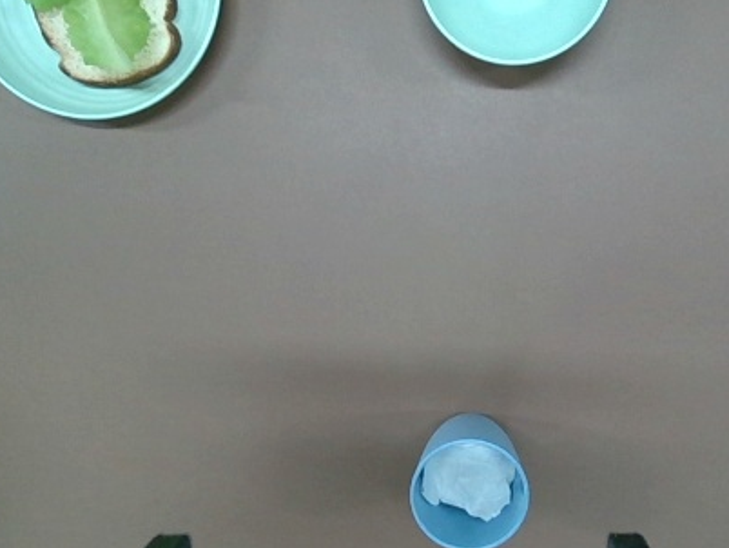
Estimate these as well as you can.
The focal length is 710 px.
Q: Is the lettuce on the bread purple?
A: No, the lettuce on the bread is green.
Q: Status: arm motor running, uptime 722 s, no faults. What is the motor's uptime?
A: 722 s
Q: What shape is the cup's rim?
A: The cup's rim is round.
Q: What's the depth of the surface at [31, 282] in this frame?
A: 59.9 centimetres from the camera.
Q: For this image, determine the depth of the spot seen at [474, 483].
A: The depth is 50.5 centimetres.
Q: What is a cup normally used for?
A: A cup is normally used for holding drinks.
